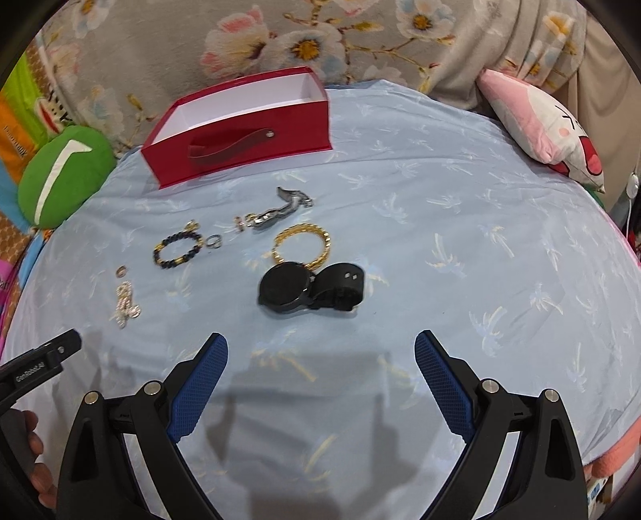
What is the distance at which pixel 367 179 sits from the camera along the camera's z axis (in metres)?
0.319

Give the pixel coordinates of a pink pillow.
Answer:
(545, 128)

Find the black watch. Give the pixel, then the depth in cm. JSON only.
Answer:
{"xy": [309, 290], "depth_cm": 19.5}

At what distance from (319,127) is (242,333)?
32.6 centimetres

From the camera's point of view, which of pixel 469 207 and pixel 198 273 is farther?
pixel 469 207

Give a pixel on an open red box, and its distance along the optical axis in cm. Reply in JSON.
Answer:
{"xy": [240, 128], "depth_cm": 32.3}

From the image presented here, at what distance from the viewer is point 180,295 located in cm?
22.0

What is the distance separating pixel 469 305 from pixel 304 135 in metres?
0.338

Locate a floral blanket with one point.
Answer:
(240, 40)

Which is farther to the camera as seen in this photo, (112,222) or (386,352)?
(112,222)

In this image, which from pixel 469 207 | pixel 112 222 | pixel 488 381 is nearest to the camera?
pixel 488 381

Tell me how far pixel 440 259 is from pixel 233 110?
22.25 inches

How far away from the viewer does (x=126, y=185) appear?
41.2 cm

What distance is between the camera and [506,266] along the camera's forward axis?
21.4cm

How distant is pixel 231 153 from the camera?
1.098 feet

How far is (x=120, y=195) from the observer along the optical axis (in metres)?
0.388

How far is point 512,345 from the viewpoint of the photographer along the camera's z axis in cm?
16.1

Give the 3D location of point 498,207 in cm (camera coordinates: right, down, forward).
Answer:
(24.5, -8.6, 27.5)

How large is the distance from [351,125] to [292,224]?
12.47 inches

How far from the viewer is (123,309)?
0.682 feet

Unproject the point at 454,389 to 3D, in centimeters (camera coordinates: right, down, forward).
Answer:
(4.6, 4.2, 7.1)
